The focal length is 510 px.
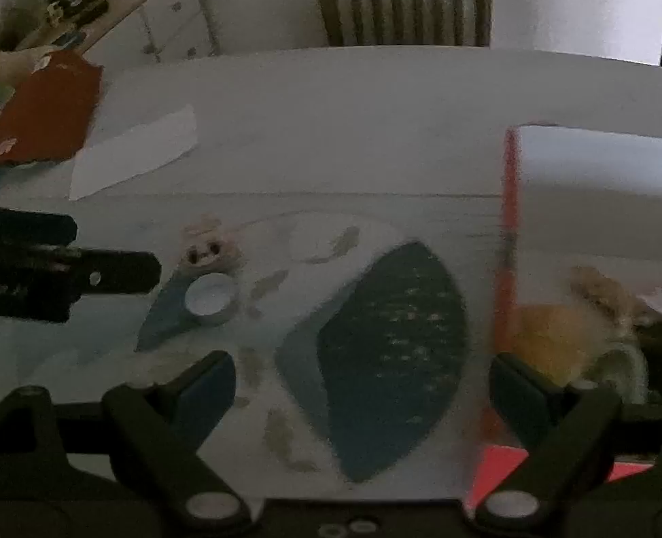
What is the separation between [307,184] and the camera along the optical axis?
1.491 feet

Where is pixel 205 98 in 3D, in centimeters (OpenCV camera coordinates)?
(-16.0, -21.1, 59.8)

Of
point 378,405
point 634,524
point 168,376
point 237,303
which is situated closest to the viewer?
point 634,524

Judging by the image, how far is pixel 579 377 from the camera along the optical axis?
24.9 centimetres

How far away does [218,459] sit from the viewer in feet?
0.972

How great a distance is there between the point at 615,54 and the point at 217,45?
1126 mm

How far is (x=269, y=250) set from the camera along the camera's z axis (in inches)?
16.06

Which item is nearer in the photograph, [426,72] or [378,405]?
[378,405]

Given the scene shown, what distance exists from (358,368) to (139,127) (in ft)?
1.428

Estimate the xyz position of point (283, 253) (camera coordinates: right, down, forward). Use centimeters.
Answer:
(-3.8, -1.2, 40.4)

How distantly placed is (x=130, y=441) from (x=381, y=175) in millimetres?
396

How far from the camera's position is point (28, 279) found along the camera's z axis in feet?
0.466

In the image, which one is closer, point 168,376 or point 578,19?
point 168,376

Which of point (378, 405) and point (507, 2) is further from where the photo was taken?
point (507, 2)

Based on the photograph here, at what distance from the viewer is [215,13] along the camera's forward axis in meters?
1.269

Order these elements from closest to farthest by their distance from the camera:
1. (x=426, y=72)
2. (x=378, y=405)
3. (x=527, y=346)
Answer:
(x=527, y=346), (x=378, y=405), (x=426, y=72)

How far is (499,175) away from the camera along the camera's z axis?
42.3 cm

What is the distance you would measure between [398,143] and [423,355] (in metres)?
0.232

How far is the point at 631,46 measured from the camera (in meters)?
1.099

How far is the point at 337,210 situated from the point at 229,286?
0.115m

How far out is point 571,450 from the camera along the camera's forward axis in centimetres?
7.0

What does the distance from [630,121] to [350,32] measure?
3.138 feet

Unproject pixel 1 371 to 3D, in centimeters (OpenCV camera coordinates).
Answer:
(-28.9, 9.2, 36.8)
